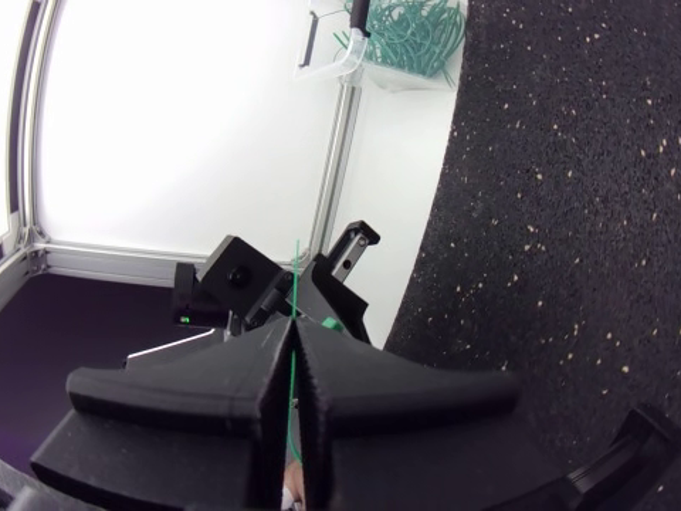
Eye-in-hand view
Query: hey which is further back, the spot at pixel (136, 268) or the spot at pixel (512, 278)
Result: spot at pixel (136, 268)
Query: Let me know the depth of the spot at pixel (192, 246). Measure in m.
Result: 0.719
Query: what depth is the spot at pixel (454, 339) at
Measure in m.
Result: 0.361
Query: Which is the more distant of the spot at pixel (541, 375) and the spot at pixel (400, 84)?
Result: spot at pixel (400, 84)
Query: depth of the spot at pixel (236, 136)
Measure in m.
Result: 0.652
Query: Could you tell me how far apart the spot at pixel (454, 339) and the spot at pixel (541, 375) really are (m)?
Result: 0.130
